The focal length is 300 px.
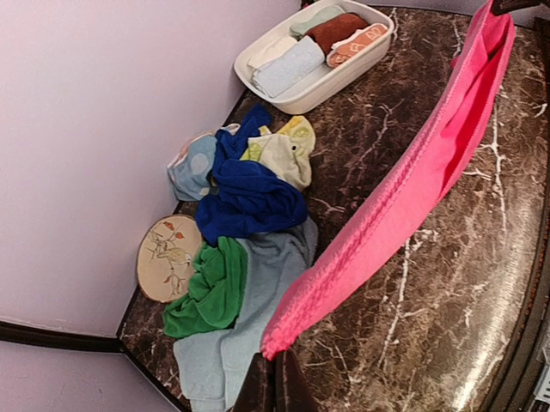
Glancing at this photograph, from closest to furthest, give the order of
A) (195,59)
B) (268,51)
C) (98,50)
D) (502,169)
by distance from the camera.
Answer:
1. (502,169)
2. (98,50)
3. (195,59)
4. (268,51)

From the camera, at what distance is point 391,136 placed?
51.4 centimetres

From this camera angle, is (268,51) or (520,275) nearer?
(520,275)

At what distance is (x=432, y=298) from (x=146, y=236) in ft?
1.968

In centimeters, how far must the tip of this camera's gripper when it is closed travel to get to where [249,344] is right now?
37.9

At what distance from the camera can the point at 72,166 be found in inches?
18.41

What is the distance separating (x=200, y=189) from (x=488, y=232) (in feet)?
1.811

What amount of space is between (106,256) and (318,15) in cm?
79.5

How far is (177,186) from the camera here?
0.635 meters

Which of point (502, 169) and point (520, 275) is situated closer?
point (520, 275)

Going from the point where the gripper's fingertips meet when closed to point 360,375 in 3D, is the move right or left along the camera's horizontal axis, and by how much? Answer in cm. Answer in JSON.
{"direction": "right", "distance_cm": 13.9}

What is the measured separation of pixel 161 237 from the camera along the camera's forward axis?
2.121 ft

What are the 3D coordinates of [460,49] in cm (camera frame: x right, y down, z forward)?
(44.3, -36.3, 51.1)

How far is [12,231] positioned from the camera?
0.393m

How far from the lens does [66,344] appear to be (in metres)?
0.501

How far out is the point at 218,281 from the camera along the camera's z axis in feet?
1.647

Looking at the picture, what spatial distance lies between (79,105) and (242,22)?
0.474 m

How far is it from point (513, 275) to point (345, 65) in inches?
19.10

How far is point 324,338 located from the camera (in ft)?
1.413

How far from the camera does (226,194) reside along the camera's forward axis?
1.874 feet

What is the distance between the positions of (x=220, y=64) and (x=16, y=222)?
1.903 feet

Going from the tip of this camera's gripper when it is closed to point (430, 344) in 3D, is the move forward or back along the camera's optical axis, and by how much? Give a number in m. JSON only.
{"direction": "forward", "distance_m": 0.265}

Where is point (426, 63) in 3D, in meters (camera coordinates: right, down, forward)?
(0.354, -0.318, 0.537)

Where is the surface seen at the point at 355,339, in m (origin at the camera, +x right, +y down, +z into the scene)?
(0.135, 0.205, 0.410)

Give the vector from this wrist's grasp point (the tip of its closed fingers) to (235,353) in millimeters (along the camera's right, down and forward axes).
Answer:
(-54, 181, 340)

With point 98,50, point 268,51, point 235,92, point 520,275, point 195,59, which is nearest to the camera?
point 520,275

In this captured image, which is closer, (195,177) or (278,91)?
(195,177)
